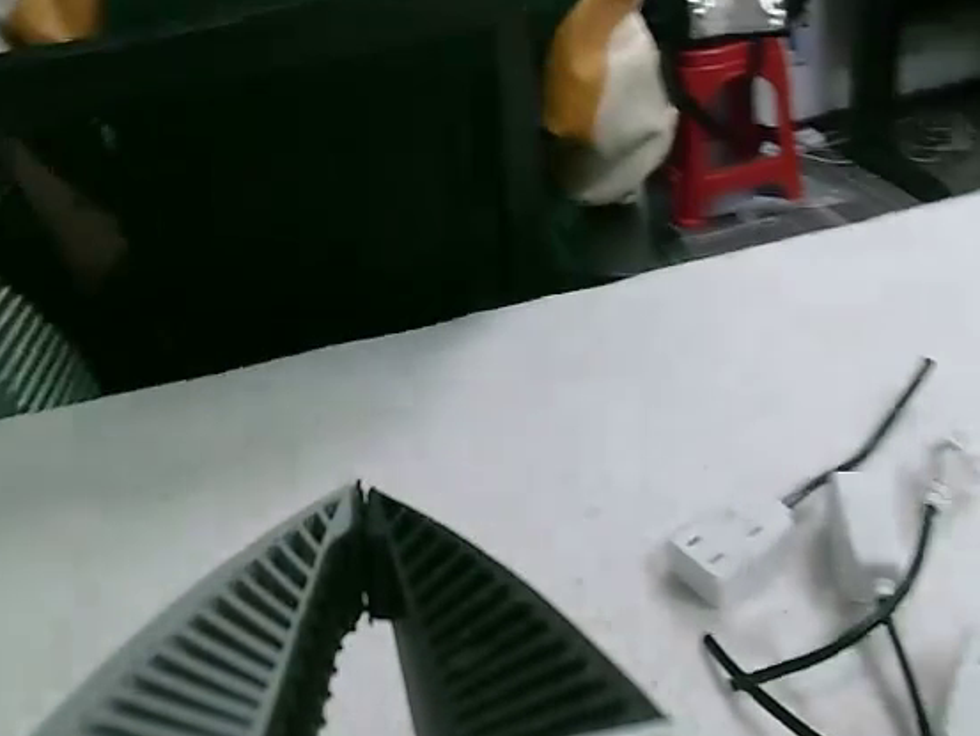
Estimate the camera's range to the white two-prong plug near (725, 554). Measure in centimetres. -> 33.0cm
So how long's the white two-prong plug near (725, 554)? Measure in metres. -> 0.053m
